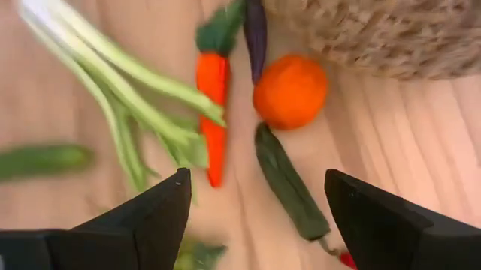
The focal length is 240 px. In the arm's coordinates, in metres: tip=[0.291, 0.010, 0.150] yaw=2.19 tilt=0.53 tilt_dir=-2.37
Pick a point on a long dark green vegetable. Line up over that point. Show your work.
Long dark green vegetable: pixel (286, 184)
Spot straight below the gripper: (259, 176)
Offset right in the picture ≈ 0.029 m
Offset up in the picture ≈ -0.007 m
Picture right, in the arm's axes = (cos(yaw), sin(yaw)) = (cos(2.19), sin(2.19)) = (-0.580, 0.814)
Picture up, in the arm's axes = (-sin(yaw), cos(yaw)) = (-0.814, -0.580)
Move = offset right × picture right + offset up × picture up = 0.029 × (-0.580, 0.814) + (-0.007) × (-0.814, -0.580) = (-0.011, 0.028) m
Target = tip + move = (0.291, 0.010) + (-0.011, 0.028) = (0.280, 0.038) m
Length of the move = √((-0.011)² + 0.028²) = 0.030 m
Already lined up (within 0.02 m)? 0.030 ≥ 0.02, so no
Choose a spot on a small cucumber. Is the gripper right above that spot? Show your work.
Small cucumber: pixel (31, 160)
Spot straight below the gripper: (259, 176)
Offset right in the picture ≈ -0.249 m
Offset up in the picture ≈ 0.016 m
Picture right, in the arm's axes = (cos(yaw), sin(yaw)) = (cos(2.19), sin(2.19)) = (-0.580, 0.814)
Picture up, in the arm's axes = (-sin(yaw), cos(yaw)) = (-0.814, -0.580)
Move = offset right × picture right + offset up × picture up = -0.249 × (-0.580, 0.814) + 0.016 × (-0.814, -0.580) = (0.131, -0.212) m
Target = tip + move = (0.291, 0.010) + (0.131, -0.212) = (0.422, -0.202) m
Length of the move = √(0.131² + (-0.212)²) = 0.249 m
Lined up (within 0.02 m)? 0.249 ≥ 0.02, so no
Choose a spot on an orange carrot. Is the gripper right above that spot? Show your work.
Orange carrot: pixel (213, 64)
Spot straight below the gripper: (259, 176)
Offset right in the picture ≈ -0.051 m
Offset up in the picture ≈ 0.123 m
Picture right, in the arm's axes = (cos(yaw), sin(yaw)) = (cos(2.19), sin(2.19)) = (-0.580, 0.814)
Picture up, in the arm's axes = (-sin(yaw), cos(yaw)) = (-0.814, -0.580)
Move = offset right × picture right + offset up × picture up = -0.051 × (-0.580, 0.814) + 0.123 × (-0.814, -0.580) = (-0.071, -0.113) m
Target = tip + move = (0.291, 0.010) + (-0.071, -0.113) = (0.220, -0.103) m
Length of the move = √((-0.071)² + (-0.113)²) = 0.133 m
Lined up (within 0.02 m)? 0.133 ≥ 0.02, so no
